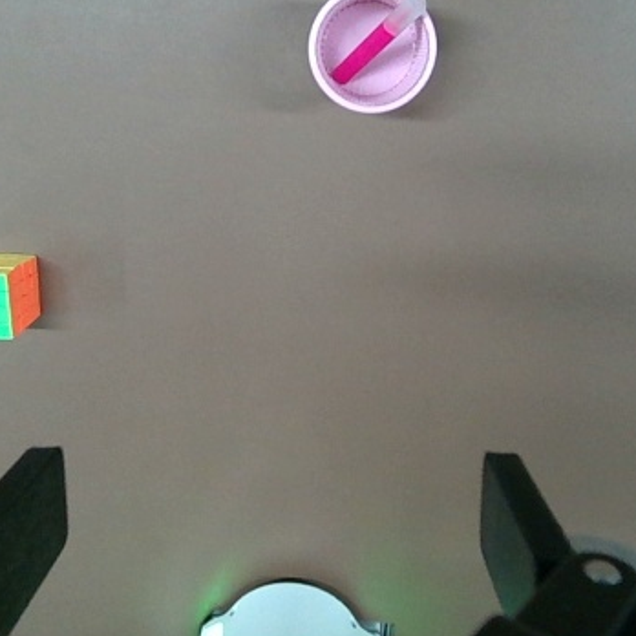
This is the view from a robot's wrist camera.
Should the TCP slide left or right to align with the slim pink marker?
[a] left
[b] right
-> b
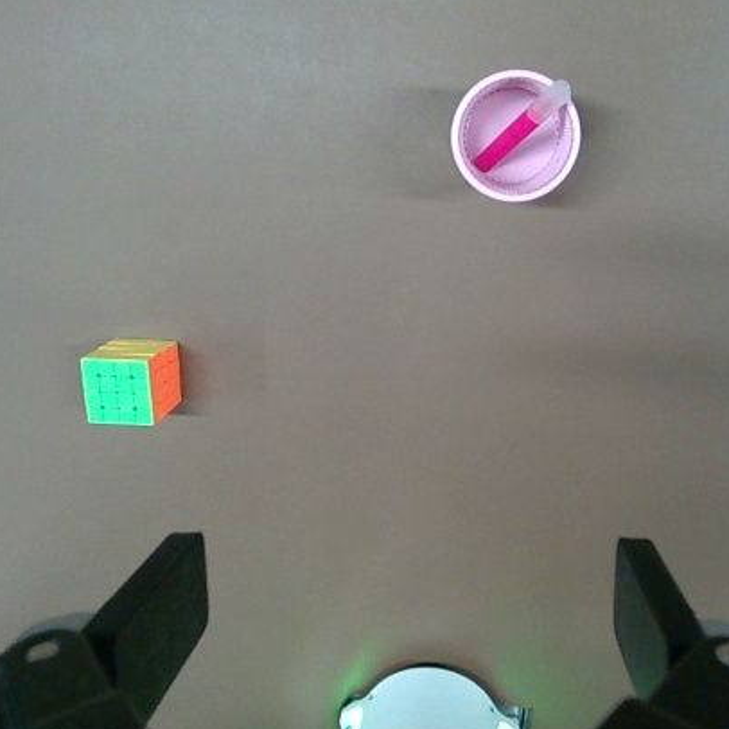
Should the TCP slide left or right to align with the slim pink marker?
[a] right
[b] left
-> a
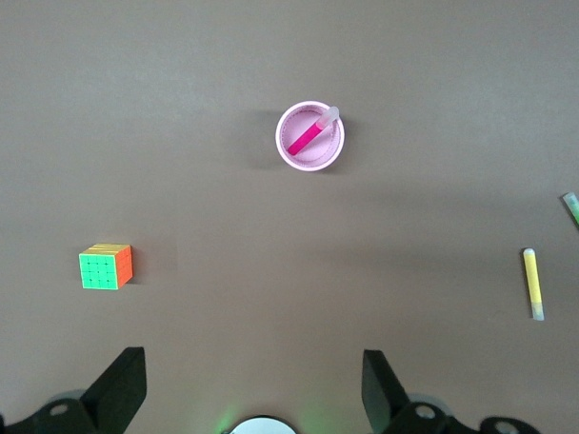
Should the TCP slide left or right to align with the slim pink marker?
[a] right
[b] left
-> a
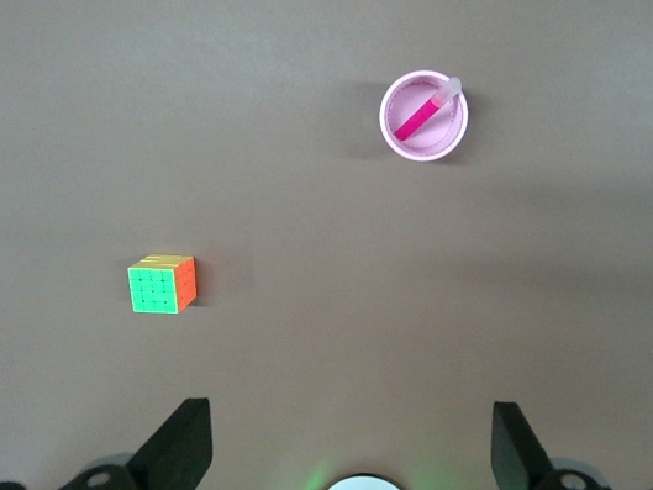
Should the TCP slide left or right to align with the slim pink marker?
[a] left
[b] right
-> b
